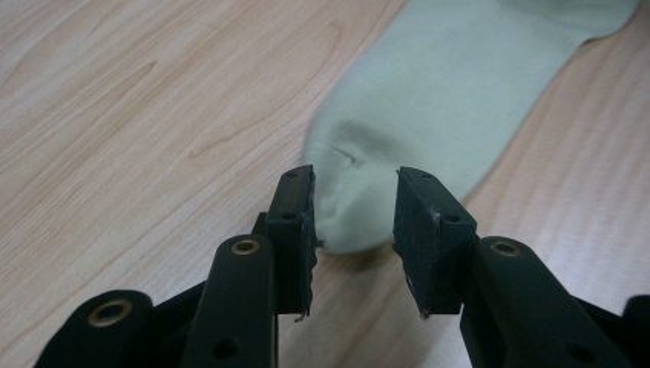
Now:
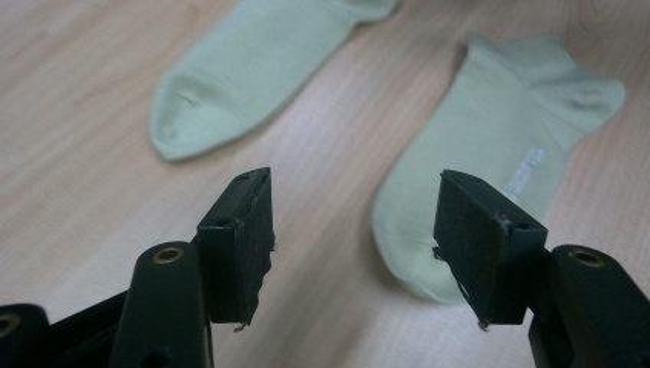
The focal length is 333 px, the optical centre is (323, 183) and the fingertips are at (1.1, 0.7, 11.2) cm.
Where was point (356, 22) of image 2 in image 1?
[585, 40]
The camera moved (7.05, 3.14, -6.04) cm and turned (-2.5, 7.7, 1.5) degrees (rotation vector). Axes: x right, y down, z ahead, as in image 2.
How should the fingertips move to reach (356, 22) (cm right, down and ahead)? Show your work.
Match in image 1: (585, 40)
Lens distortion: small
Corrected for the turn = (585, 40) rotated by (2.5, -7.7, -1.5) degrees = (520, 30)
Disparity in x = 520 - 356 = 164 px
Pixels from centre = 520 - 323 = 197 px
Depth = (focal length × move right - pixels from centre × move ahead) / disparity = (333 × 7.05 - 197 × (-6.04)) / 164 = (2347.65 - (-1189.88)) / 164 = 3537.53 / 164 = 21.6 cm
Right of the camera = (x - centre x) × depth / focal length = (356 - 323) × 21.6 / 333 = 2.1 cm
Down from the camera = (y - centre y) × depth / focal length = (22 - 183) × 21.6 / 333 = -10.4 cm
From the fingertips = (right, down, depth) - fingertips = (2.1, -10.4, 21.6) - (1.1, 0.7, 11.2) = (1.0, -11.1, 10.4) cm
Between the fingers? no
